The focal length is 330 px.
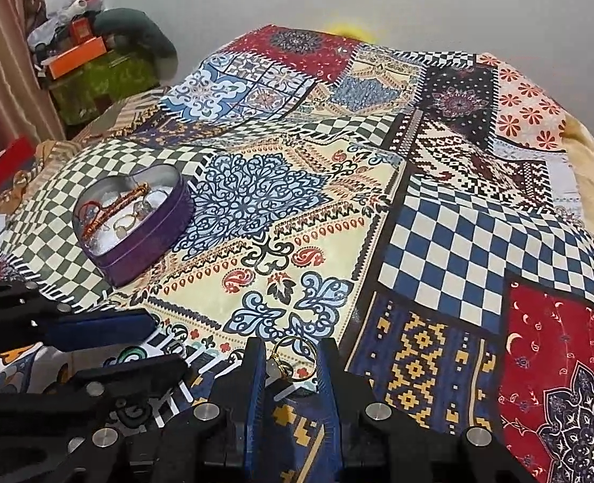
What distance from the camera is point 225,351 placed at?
14.5cm

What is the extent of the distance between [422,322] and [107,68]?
5.472 ft

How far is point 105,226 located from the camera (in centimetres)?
22.8

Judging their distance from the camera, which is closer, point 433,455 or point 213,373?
point 433,455

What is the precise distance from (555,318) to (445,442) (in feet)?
0.553

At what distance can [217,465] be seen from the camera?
0.060 m

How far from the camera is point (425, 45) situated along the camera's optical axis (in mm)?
1072

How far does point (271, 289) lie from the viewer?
0.170 meters

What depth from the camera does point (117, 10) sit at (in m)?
1.114

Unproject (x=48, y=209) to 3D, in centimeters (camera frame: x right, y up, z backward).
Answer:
(-25.1, 3.8, -26.7)

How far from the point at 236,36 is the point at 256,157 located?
54.09 inches

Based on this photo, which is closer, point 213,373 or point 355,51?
point 213,373

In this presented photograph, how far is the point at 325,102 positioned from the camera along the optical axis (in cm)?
50.1

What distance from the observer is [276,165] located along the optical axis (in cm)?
28.3

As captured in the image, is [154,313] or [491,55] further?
[491,55]

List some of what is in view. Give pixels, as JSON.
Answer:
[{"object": "gold ring", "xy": [294, 358]}]

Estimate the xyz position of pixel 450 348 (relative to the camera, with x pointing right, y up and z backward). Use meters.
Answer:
(0.084, -0.056, -0.159)

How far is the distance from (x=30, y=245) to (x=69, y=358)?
0.172m
